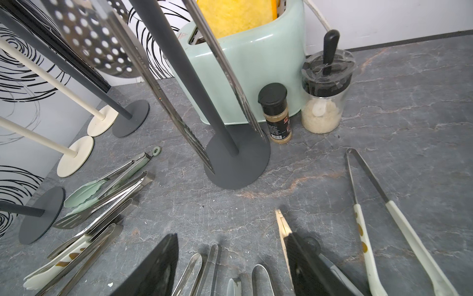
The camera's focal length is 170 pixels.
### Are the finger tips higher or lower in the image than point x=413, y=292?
Higher.

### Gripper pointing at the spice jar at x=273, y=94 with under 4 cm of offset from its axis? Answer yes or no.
No.

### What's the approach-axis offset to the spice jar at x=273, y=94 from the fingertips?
17.8 cm.

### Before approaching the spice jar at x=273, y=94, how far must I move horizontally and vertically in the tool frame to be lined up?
Right by 5.7 cm, up by 4.6 cm.

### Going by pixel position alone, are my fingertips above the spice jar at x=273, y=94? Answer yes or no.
No.

